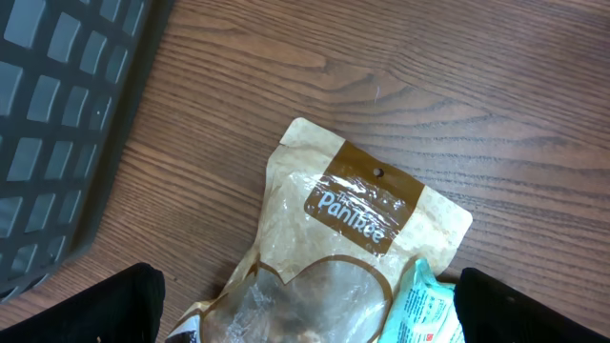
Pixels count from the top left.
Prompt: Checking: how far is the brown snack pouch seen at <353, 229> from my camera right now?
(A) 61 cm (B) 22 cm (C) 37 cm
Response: B

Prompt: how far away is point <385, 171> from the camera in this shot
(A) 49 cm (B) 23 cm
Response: B

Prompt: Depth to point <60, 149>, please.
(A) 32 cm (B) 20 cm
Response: B

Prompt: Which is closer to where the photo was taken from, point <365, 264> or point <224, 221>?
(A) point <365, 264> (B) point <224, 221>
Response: A

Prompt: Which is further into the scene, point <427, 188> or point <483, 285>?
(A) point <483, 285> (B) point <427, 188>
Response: B

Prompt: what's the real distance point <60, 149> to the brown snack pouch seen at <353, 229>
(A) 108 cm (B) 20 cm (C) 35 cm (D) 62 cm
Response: B

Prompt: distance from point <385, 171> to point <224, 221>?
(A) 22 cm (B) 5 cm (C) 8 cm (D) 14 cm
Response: D

